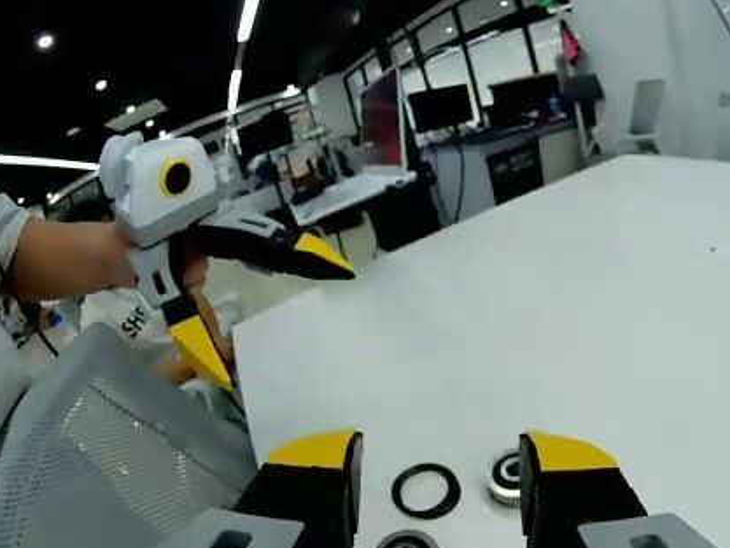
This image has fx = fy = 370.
Report the point-to-point distance between the spot at pixel (681, 49) and the spot at pixel (235, 98). Answer in cm. Answer in JSON. Answer: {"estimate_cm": 487}
I'd like to know which is nearer the camera: the spot at pixel (603, 140) or the spot at pixel (519, 305). Answer in JSON. Answer: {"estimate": "spot at pixel (519, 305)"}
What depth does the camera see the spot at pixel (527, 2) at? Answer in cm. Answer in JSON. Answer: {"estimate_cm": 252}
Could you work out the distance between the spot at pixel (527, 2) and the spot at pixel (603, 140)? Answer in cm. Answer in JSON. Answer: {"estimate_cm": 177}
Does the spot at pixel (540, 386) or the spot at pixel (310, 330) sit farther from the camera? Answer in JSON. Answer: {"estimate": "spot at pixel (310, 330)"}
